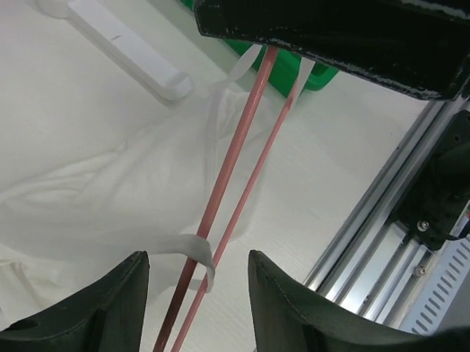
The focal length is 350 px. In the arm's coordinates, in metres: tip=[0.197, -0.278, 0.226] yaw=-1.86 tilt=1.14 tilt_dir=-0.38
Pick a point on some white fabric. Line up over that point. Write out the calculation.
White fabric: at (57, 230)
Going straight down, the gripper lands at: (160, 287)
Offset right in the picture ≈ -0.102 m
Offset up in the picture ≈ 0.054 m
Picture right, in the arm's axes = (cos(yaw), sin(yaw)) = (cos(-1.86), sin(-1.86)) = (-0.285, -0.958)
Picture up, in the arm's axes = (-sin(yaw), cos(yaw)) = (0.958, -0.285)
Move = offset right * picture right + offset up * picture up = -0.102 * (-0.285, -0.958) + 0.054 * (0.958, -0.285) = (0.081, 0.082) m
Target = tip + move = (0.197, -0.278) + (0.081, 0.082) = (0.278, -0.196) m
Distance to move = sqrt(0.081^2 + 0.082^2) = 0.115 m
Lined up to begin with (within 0.02 m)? 0.115 >= 0.02, so no
